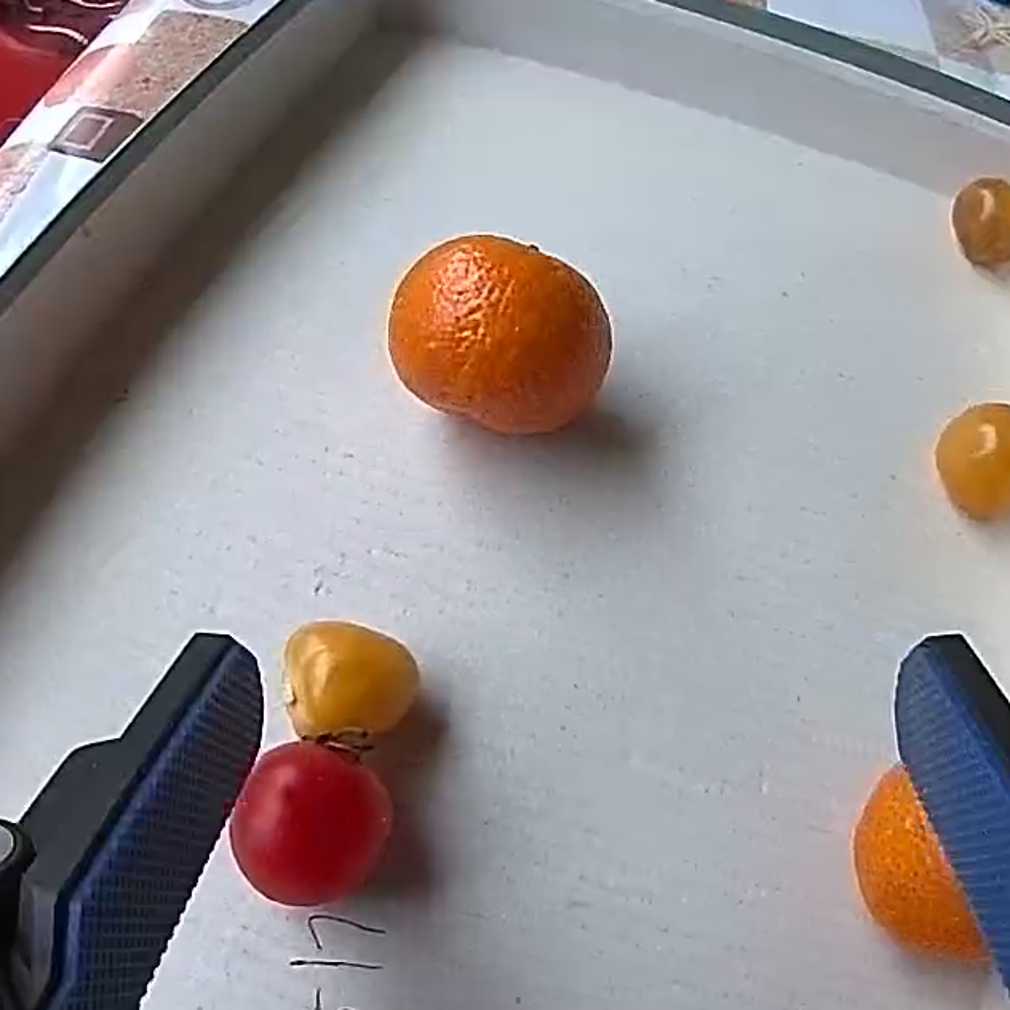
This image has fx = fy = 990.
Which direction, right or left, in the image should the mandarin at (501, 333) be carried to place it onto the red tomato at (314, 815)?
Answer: Left.
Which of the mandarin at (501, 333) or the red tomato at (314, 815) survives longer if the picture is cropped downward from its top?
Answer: The red tomato.
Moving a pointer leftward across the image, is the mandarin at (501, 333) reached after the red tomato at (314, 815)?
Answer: No.
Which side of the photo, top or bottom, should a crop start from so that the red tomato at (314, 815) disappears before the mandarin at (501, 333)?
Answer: Bottom.
